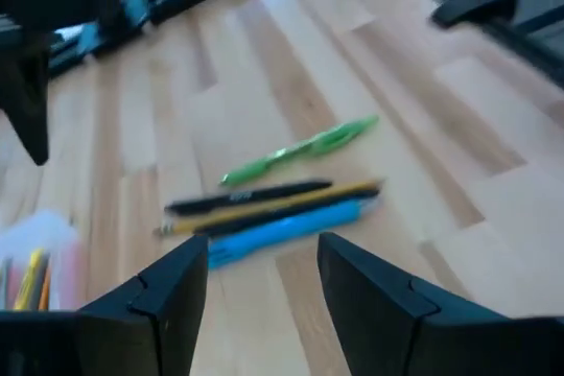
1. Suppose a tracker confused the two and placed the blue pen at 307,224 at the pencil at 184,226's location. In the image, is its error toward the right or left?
Left.
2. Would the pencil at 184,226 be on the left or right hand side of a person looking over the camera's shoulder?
Left.
